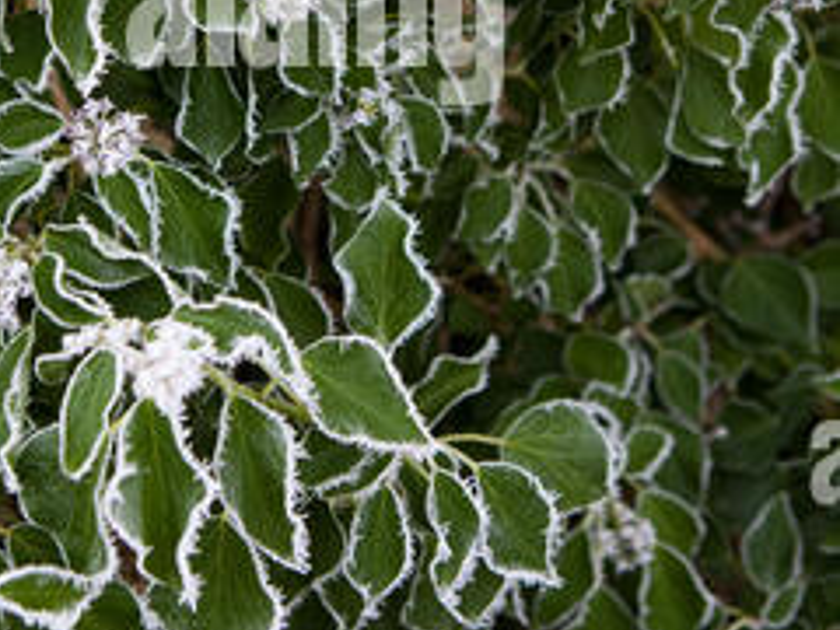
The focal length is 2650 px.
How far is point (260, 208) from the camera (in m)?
1.020
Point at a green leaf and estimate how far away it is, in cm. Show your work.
Pixel: (159, 498)
Edge pixels: (145, 404), (173, 586)
Span in pixels = sqrt((173 - 145)**2 + (586 - 404)**2) = 184 px
Real span ~ 5.8 cm
Depth = focal length * real span / span in pixels = 2650 * 5.8 / 184 = 83.5 cm
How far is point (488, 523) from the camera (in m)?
0.930
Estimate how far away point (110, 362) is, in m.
0.851
